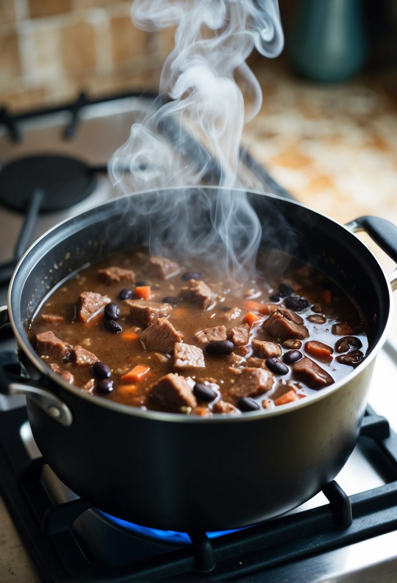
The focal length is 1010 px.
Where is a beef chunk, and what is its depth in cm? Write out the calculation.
Pixel: (173, 391)
Opposite edges: (153, 386), (196, 401)
Apparent size = √((196 − 153)² + (401 − 386)²) = 46 px
Real size ≈ 2.9 cm
Distance from the camera = focal length × real size ÷ apparent size = 1010 × 2.9 ÷ 46 = 63.7 cm
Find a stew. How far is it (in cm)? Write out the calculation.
Pixel: (199, 335)
Opposite edges: (29, 328), (367, 340)
Apparent size = √((367 − 29)² + (340 − 328)²) = 338 px
Real size ≈ 23.3 cm
Distance from the camera = focal length × real size ÷ apparent size = 1010 × 23.3 ÷ 338 = 69.6 cm
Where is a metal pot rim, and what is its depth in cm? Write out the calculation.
Pixel: (176, 415)
Opposite edges: (10, 322), (383, 343)
Apparent size = √((383 − 10)² + (343 − 322)²) = 374 px
Real size ≈ 20.6 cm
Distance from the camera = focal length × real size ÷ apparent size = 1010 × 20.6 ÷ 374 = 55.6 cm
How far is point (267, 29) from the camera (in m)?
0.93
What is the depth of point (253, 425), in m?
0.56
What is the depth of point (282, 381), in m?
0.66
